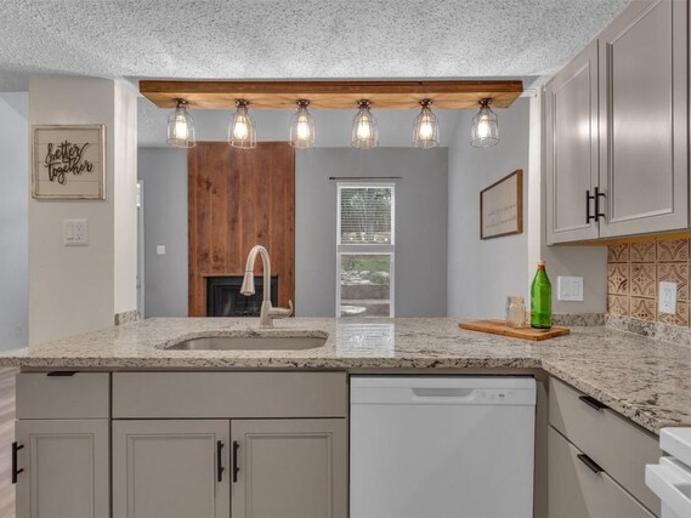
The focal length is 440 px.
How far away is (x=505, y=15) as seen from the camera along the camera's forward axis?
162 centimetres

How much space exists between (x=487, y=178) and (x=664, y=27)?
2559 millimetres

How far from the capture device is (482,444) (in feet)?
4.54

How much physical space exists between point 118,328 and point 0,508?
3.48ft

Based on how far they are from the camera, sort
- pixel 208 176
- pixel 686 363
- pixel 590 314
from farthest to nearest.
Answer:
pixel 208 176 > pixel 590 314 > pixel 686 363

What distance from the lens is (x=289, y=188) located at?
201 inches

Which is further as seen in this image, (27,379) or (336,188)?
(336,188)

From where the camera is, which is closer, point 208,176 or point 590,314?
point 590,314

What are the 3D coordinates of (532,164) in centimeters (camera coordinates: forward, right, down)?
(207, 88, -45)

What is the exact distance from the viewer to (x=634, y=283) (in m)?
1.84

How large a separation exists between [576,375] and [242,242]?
4.35m

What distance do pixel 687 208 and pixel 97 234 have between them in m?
2.29

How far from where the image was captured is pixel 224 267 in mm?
5100

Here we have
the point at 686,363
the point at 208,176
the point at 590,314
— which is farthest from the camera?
the point at 208,176

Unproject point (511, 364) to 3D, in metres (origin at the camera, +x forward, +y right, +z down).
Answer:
(1.38, 0.52, 0.33)

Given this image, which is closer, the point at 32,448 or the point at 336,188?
the point at 32,448

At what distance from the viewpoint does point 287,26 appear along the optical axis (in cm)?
168

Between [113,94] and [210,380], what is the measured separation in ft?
5.08

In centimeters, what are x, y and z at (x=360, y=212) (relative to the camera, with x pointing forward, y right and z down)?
(518, 17, -55)

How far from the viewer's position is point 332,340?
167cm

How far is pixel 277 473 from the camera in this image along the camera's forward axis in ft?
4.58

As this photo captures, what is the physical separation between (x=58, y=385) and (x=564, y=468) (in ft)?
5.13

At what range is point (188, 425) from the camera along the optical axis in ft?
4.56
